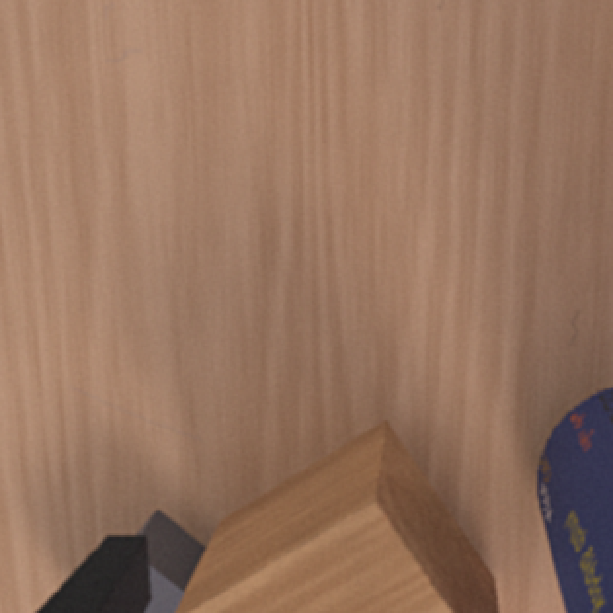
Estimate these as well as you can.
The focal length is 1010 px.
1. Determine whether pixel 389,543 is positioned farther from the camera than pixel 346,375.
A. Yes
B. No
B.
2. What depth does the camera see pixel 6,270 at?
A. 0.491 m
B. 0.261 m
B.
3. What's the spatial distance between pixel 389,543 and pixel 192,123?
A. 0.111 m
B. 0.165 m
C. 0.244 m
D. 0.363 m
A.
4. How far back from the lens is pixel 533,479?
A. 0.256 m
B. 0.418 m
A.
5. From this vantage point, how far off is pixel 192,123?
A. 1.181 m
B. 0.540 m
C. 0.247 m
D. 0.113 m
C.
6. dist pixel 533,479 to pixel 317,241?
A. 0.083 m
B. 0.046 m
A.
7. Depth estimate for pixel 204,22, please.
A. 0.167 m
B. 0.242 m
B.
